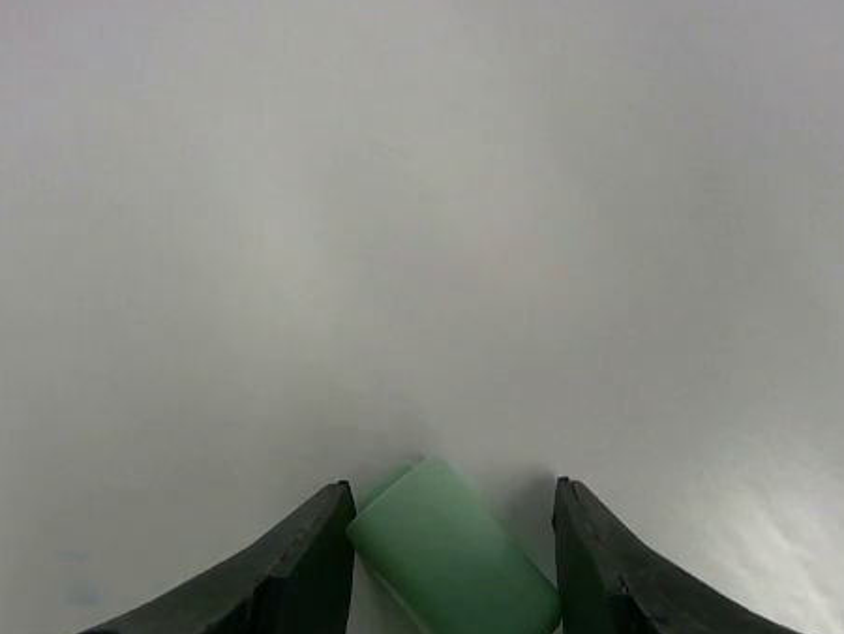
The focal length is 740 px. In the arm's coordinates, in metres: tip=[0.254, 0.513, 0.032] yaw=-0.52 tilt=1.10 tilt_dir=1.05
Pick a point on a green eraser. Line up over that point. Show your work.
Green eraser: pixel (454, 569)
Spot straight below the gripper: (456, 501)
Gap right in the picture: about 0.001 m
Gap up in the picture: about -0.013 m
Picture right, in the arm's axes = (cos(yaw), sin(yaw)) = (cos(-0.52), sin(-0.52)) = (0.868, -0.497)
Picture up, in the arm's axes = (-sin(yaw), cos(yaw)) = (0.497, 0.868)
Move = gap right * picture right + gap up * picture up = 0.001 * (0.868, -0.497) + (-0.013) * (0.497, 0.868) = (-0.006, -0.012) m
Target = tip + move = (0.254, 0.513) + (-0.006, -0.012) = (0.248, 0.501) m
Distance to move = sqrt((-0.006)^2 + (-0.012)^2) = 0.013 m
Lined up to begin with (within 0.02 m)? 0.013 < 0.02, so yes
